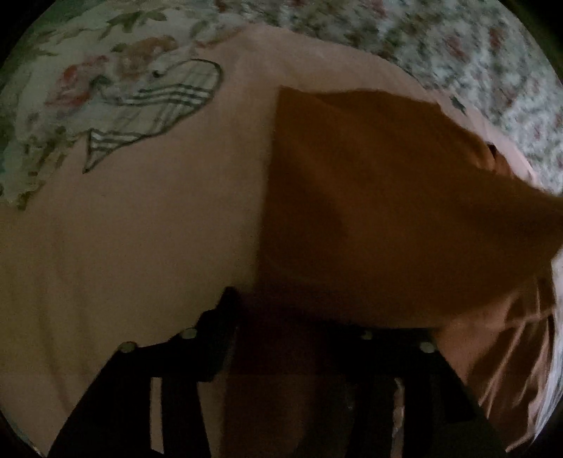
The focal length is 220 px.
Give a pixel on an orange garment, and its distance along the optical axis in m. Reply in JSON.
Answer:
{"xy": [386, 194], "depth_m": 0.133}

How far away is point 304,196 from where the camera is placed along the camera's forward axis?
136mm

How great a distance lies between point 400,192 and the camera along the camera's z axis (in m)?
0.134

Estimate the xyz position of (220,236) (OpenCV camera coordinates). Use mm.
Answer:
(-37, -1, 138)

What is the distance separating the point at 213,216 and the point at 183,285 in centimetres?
5.0

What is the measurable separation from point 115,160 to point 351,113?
0.758 feet

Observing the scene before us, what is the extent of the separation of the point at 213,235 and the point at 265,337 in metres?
0.071

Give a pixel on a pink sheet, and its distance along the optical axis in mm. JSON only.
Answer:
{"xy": [140, 229], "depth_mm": 135}

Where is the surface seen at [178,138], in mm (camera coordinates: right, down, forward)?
(-90, -90, 169)

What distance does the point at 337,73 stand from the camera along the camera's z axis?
20.9 cm

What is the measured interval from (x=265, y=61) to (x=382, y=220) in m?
0.235

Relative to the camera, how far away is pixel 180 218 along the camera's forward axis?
0.461 feet

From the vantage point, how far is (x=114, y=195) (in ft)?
0.473

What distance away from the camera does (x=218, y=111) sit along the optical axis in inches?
7.05

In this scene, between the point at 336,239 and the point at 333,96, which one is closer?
the point at 336,239

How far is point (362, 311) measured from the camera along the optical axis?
10.9cm

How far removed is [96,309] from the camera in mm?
108

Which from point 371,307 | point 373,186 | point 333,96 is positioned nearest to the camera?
point 371,307

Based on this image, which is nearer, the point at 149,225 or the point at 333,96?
the point at 149,225
